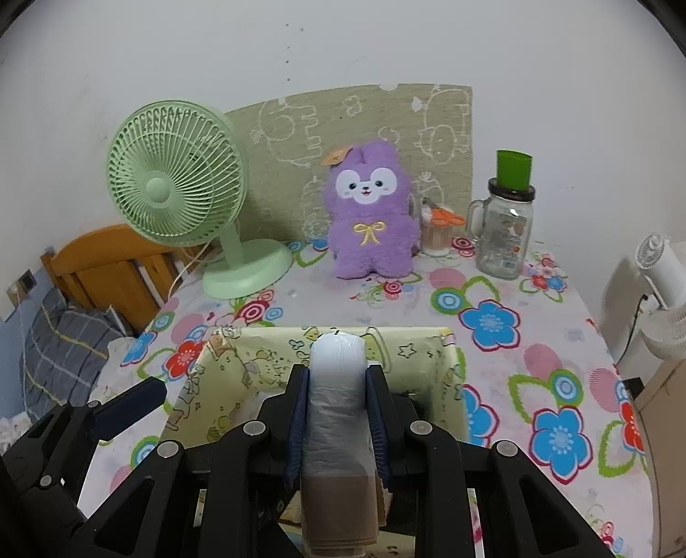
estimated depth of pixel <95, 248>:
0.627 m
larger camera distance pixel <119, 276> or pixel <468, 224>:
pixel <119, 276>
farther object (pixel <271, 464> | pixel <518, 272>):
pixel <518, 272>
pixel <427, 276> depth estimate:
0.420 m
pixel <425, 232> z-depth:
0.448 m
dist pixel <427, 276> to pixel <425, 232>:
0.077 m
